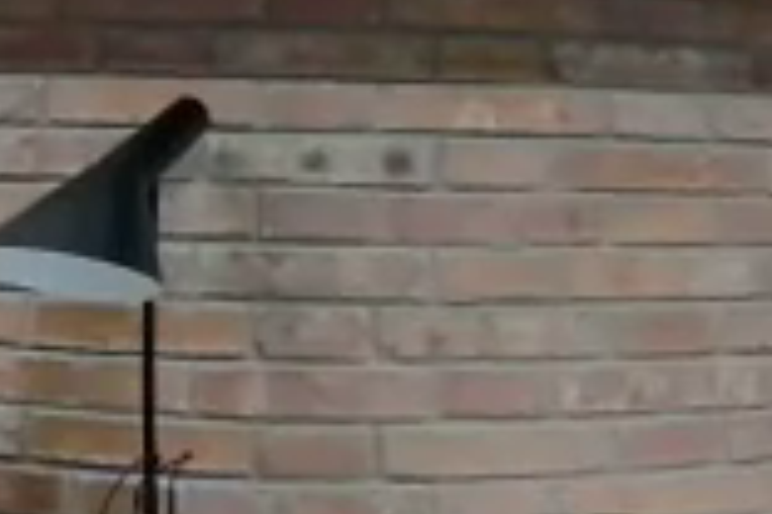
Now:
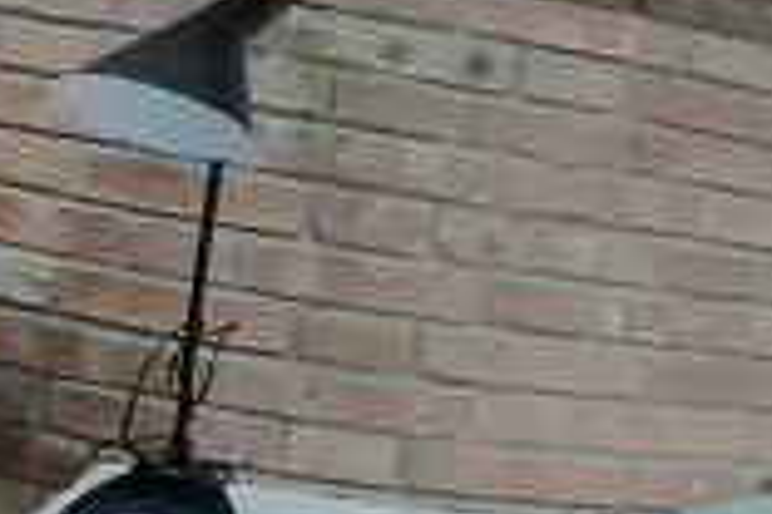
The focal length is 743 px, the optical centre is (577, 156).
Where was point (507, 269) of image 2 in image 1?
[455, 359]
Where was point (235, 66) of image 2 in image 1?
[142, 210]
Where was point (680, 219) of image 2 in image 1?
[624, 283]
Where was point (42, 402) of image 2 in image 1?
out of view
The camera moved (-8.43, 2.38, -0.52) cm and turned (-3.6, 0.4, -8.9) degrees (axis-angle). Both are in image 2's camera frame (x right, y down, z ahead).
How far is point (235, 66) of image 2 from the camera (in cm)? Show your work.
Same point in image 1: (142, 210)
Lens distortion: too large to triangulate
Depth by eye ≈ 53.1 cm
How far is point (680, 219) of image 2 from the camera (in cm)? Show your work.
Same point in image 1: (624, 283)
Lens distortion: small
With the camera's turn undone = (624, 283) rotated by (3.6, -0.4, 8.9) degrees = (602, 241)
Shift in x = 602 - 680 = -78 px
Pixels from centre = 602 - 577 = 25 px
Depth = (focal length * move right - pixels from centre * move ahead) / shift = (743 * (-8.43) - 25 * (-0.52)) / (-78) = (-6263.49 - (-13)) / (-78) = -6250.49 / (-78) = 80.1 cm
